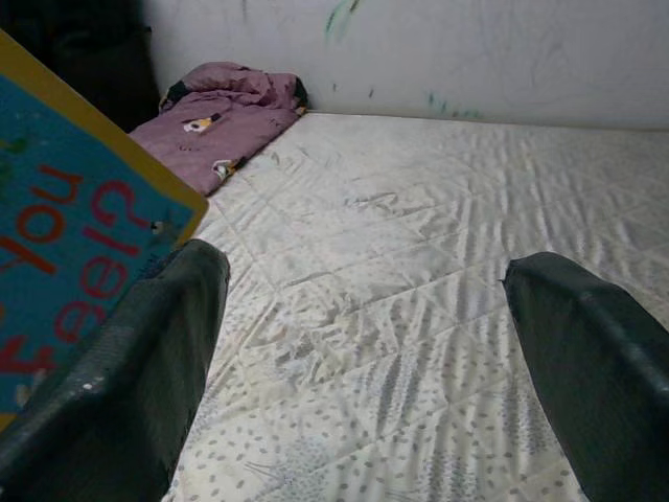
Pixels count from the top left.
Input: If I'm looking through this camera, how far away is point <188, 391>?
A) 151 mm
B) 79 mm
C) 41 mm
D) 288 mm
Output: B
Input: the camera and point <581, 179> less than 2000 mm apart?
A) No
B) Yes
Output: B
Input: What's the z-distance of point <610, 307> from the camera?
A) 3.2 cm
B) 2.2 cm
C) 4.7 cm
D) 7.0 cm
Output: D
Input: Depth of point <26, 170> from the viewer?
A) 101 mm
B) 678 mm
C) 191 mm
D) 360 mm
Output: C
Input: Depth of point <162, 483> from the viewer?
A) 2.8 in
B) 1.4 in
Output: A
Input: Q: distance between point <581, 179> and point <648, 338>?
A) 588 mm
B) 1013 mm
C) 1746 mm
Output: B
